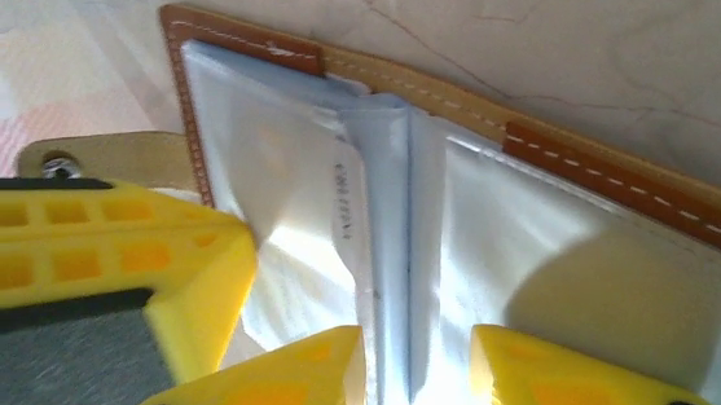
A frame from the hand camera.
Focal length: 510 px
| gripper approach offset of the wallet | 9 millimeters |
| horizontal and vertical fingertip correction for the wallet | 0 millimeters to the left, 24 millimeters up |
